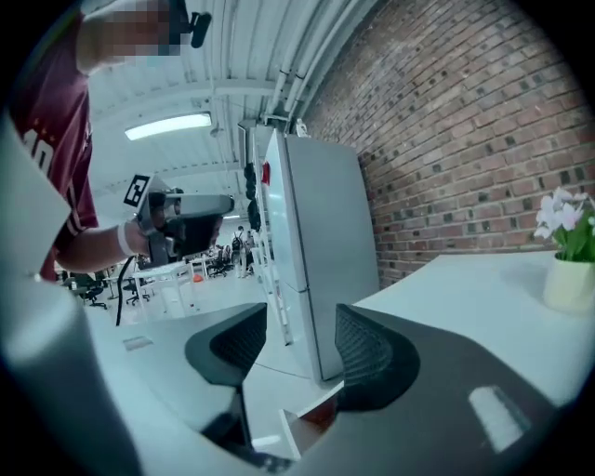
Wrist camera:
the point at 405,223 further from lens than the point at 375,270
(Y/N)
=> N
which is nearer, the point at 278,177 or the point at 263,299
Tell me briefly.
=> The closer one is the point at 278,177.
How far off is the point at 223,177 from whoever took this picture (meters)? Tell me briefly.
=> It's about 3.360 m away.
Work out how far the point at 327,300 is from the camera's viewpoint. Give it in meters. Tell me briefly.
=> Estimated at 0.644 m.
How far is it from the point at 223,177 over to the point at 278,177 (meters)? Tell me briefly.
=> About 3.571 m.
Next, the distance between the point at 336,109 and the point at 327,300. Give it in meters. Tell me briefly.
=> approx 1.450 m
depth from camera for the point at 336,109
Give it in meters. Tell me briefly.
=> Depth: 0.945 m.
